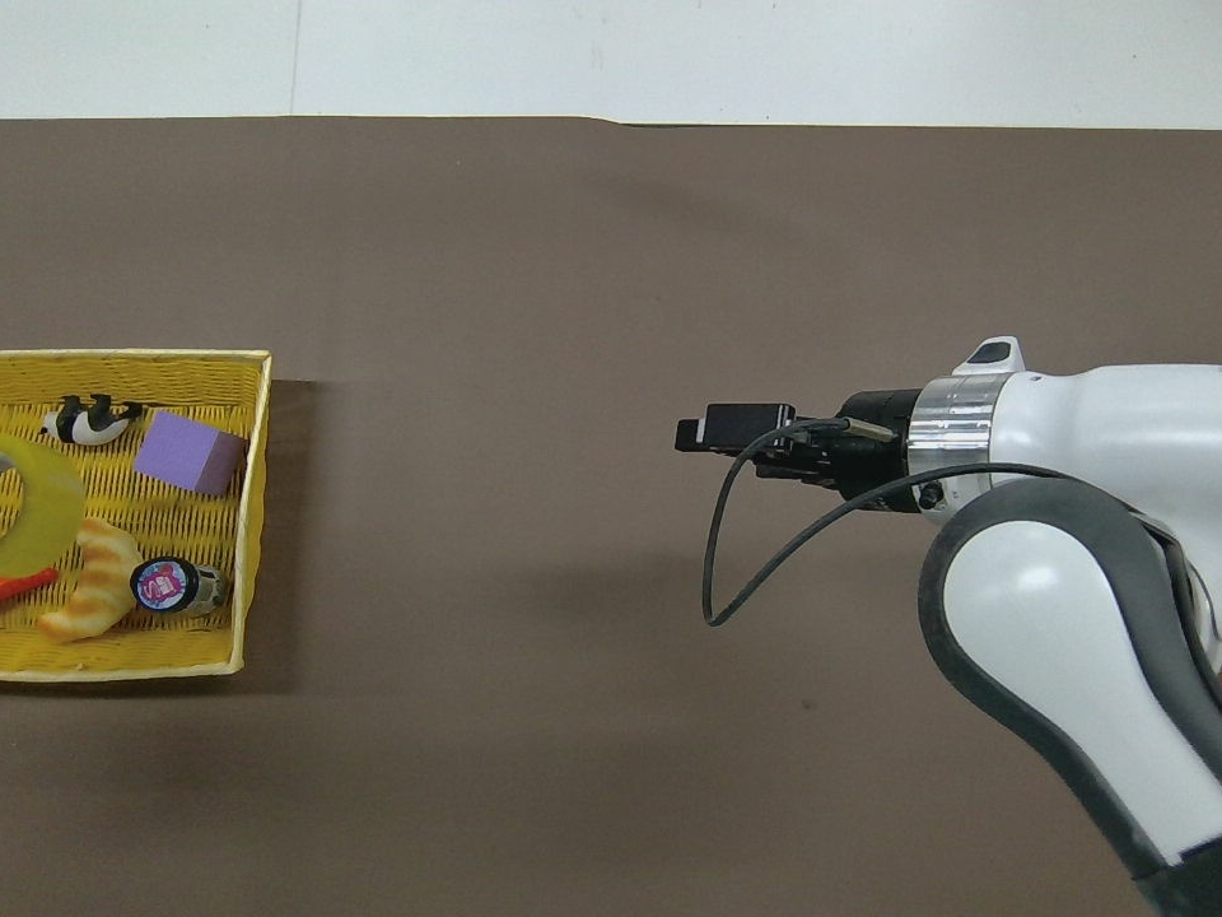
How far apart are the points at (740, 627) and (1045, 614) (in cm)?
53.5
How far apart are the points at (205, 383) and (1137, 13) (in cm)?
106.3
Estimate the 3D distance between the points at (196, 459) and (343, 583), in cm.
17.7
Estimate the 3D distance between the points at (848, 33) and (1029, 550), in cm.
79.1
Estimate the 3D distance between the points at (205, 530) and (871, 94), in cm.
82.1
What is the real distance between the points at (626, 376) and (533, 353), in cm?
9.9
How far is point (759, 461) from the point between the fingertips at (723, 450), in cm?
7.7
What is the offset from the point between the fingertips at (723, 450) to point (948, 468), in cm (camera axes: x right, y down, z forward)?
11.0, 1.1, -16.4
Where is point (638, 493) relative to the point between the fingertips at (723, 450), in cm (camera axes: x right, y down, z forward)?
-6.8, 4.1, 24.0
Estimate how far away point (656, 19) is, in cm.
95.7
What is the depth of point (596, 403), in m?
0.890
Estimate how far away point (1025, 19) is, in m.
0.964
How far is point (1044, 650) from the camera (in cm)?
33.8
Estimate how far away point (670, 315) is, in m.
0.902
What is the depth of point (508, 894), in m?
0.821
